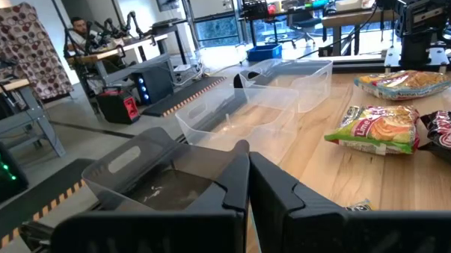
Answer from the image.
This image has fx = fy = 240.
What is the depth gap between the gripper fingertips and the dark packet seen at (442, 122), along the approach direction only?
196mm
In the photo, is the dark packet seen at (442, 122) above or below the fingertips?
Above
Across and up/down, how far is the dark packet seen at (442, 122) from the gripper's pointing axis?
Right: 273mm, down: 52mm
